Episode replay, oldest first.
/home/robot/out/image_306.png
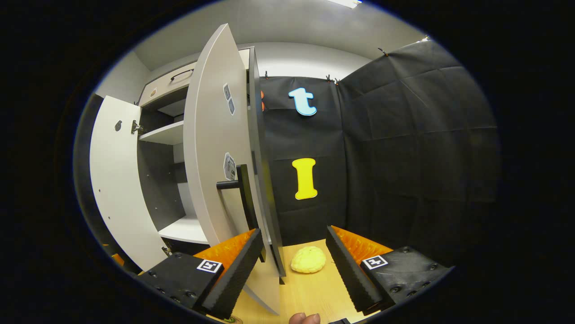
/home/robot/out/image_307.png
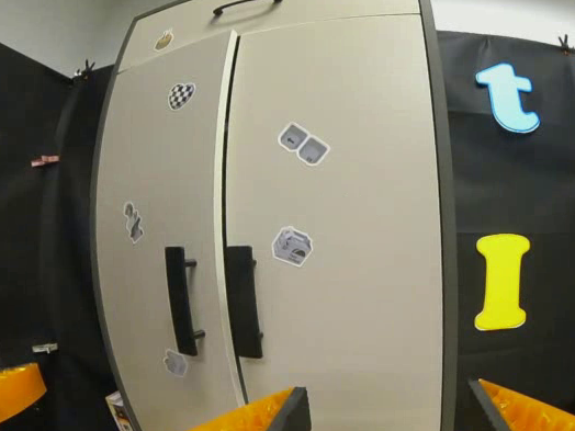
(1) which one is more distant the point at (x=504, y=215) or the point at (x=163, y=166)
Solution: the point at (x=504, y=215)
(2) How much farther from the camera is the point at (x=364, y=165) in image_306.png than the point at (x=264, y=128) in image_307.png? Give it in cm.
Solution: 48 cm
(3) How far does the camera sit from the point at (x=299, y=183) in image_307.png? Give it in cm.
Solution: 40 cm
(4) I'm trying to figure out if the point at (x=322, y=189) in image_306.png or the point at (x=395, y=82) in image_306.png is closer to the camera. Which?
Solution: the point at (x=395, y=82) in image_306.png
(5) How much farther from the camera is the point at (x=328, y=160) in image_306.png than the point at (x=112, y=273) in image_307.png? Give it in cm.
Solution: 58 cm
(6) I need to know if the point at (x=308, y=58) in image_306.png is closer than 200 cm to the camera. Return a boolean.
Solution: true
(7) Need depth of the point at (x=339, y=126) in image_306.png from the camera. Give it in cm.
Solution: 106 cm
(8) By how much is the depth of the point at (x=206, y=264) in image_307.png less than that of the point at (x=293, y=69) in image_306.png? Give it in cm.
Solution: 67 cm
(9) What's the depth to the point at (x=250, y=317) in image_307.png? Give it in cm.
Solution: 39 cm
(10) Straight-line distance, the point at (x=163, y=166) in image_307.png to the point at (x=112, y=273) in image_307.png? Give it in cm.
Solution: 19 cm
